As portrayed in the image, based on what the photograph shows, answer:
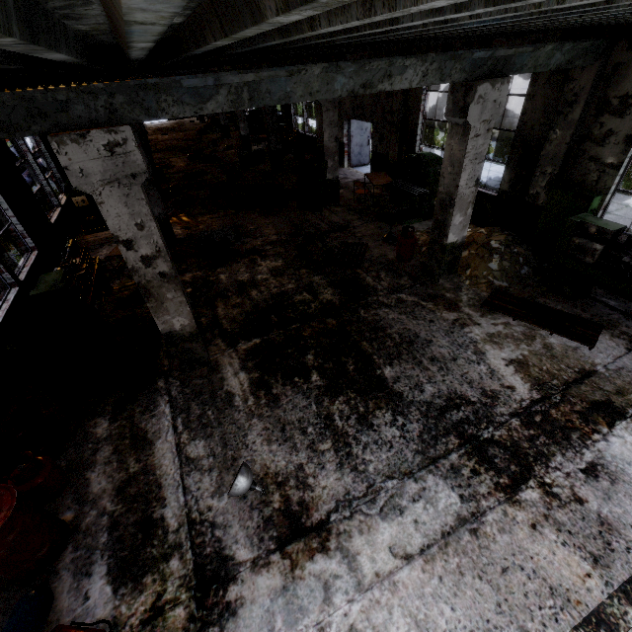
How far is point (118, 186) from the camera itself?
152 inches

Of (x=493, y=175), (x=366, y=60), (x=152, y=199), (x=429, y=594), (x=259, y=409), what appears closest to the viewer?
(x=429, y=594)

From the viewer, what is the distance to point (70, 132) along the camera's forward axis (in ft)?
11.2

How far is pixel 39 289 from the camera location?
18.2ft

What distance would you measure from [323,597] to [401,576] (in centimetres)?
86

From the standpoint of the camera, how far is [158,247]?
4.45m

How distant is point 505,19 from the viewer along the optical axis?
2352 millimetres

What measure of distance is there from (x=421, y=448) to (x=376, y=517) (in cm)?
114

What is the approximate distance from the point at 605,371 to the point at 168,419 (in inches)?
287

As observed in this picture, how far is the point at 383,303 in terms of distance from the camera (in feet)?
23.4

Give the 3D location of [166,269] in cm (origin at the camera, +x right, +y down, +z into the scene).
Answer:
(-221, -69, 466)

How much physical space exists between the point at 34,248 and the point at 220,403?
713 centimetres

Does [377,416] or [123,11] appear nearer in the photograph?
[123,11]

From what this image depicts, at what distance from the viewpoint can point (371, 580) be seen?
3391 millimetres

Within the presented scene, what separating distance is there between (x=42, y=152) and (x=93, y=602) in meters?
14.1

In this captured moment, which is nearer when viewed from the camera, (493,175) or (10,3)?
(10,3)

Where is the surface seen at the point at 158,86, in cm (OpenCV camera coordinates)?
(-175, -255, 351)

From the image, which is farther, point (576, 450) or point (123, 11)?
point (576, 450)

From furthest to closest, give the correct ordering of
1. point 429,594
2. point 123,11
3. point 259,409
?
point 259,409, point 429,594, point 123,11

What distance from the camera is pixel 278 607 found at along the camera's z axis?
3.27 meters

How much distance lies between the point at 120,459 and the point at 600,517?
247 inches

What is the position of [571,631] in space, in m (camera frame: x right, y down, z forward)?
(2.42, 2.99, 3.00)

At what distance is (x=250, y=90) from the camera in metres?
3.95
